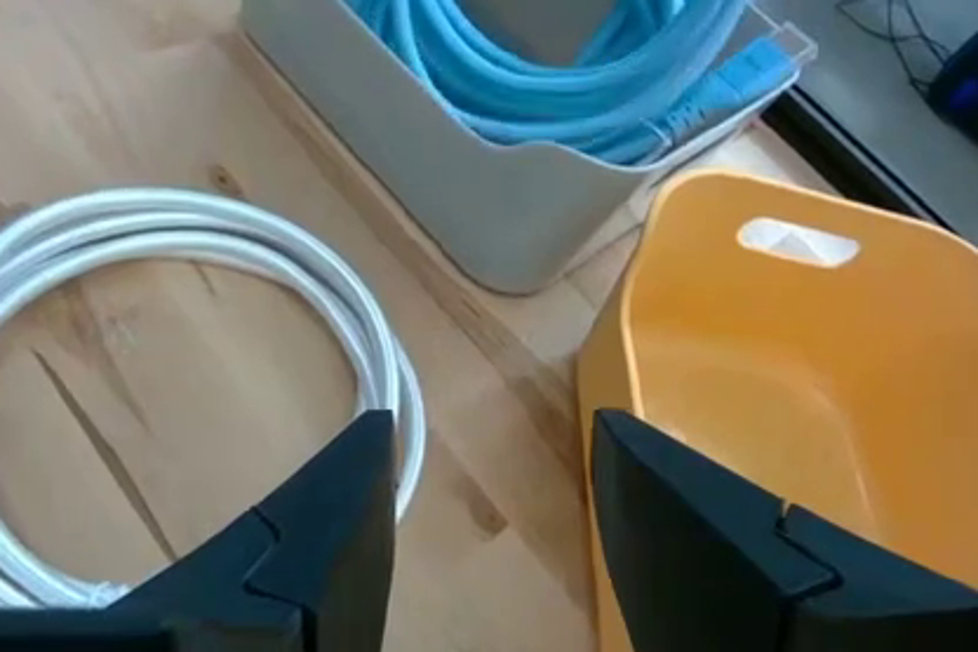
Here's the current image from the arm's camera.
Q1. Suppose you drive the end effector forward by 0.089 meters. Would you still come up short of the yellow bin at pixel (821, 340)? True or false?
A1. True

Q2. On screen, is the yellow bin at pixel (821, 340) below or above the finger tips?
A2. Above

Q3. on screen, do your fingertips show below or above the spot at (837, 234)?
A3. Below

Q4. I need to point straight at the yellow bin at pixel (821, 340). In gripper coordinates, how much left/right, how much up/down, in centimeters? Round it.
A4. Right 14 centimeters; down 6 centimeters

